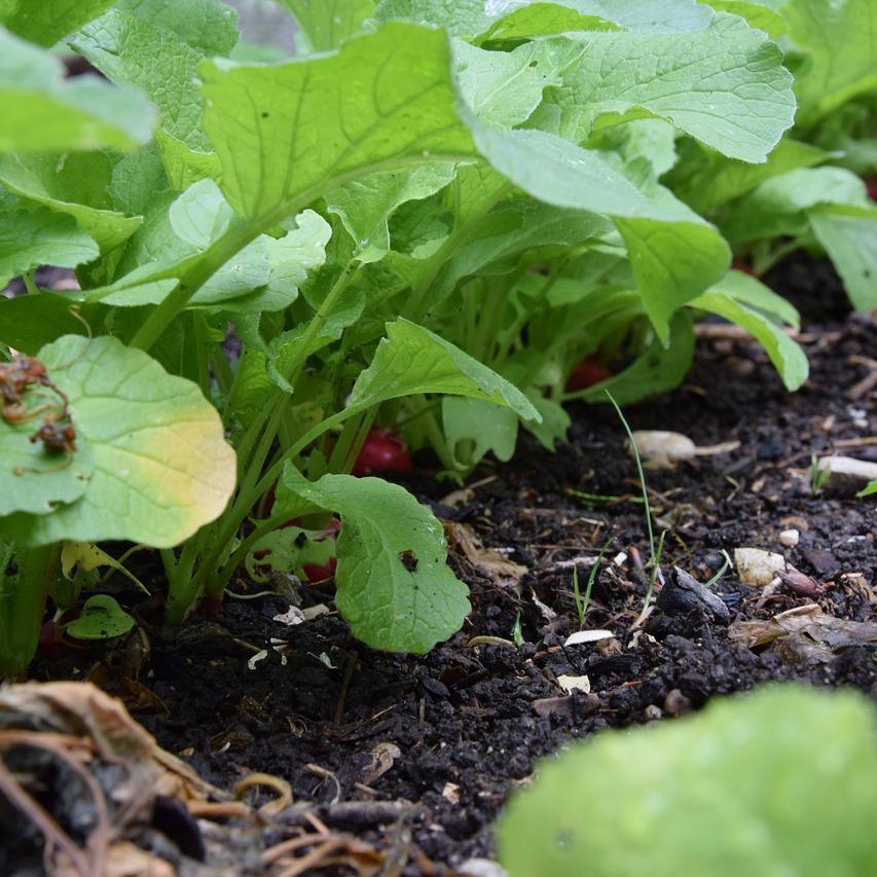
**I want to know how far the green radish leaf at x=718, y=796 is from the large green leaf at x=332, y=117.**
Roughly 16.6 centimetres

